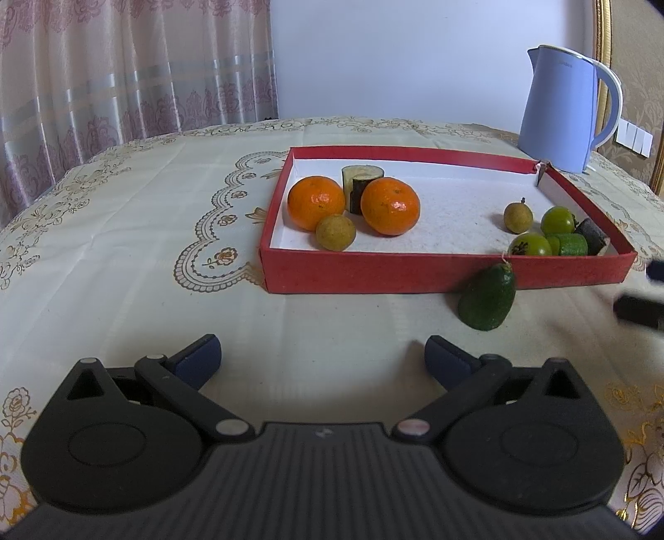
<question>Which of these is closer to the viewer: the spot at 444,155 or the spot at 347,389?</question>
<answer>The spot at 347,389.</answer>
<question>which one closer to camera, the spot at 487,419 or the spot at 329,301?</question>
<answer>The spot at 487,419.</answer>
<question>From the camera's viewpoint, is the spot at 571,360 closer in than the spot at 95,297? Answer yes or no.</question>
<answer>Yes.</answer>
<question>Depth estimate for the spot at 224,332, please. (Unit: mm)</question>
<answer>166 mm.</answer>
